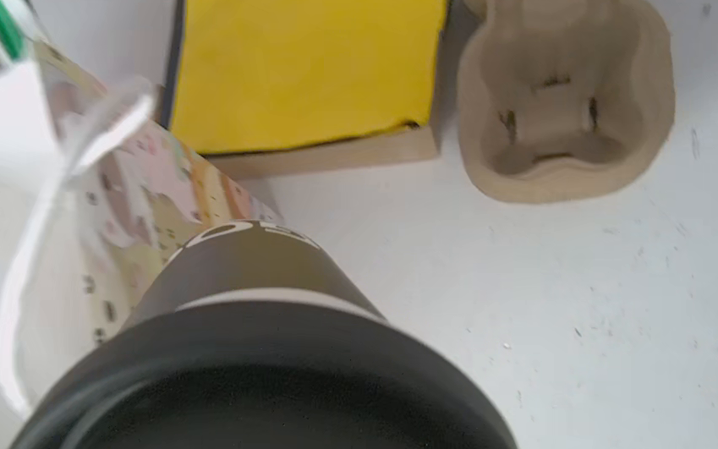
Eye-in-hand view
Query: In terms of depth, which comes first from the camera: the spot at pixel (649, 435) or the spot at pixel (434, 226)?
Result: the spot at pixel (649, 435)
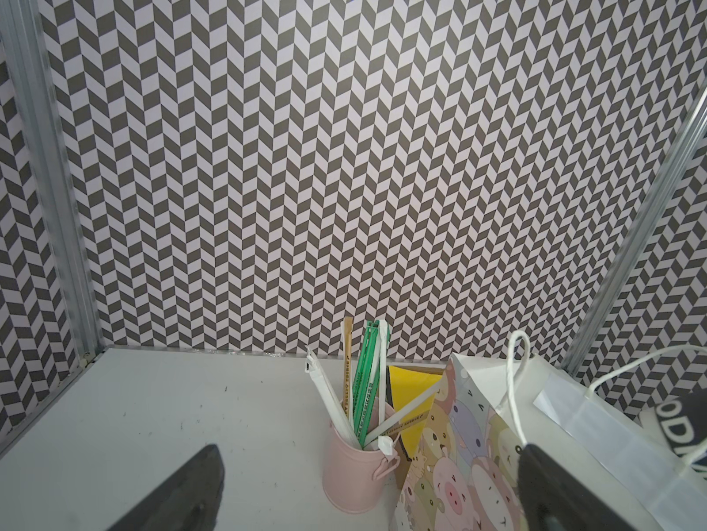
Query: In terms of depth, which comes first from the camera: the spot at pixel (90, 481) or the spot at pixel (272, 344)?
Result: the spot at pixel (90, 481)
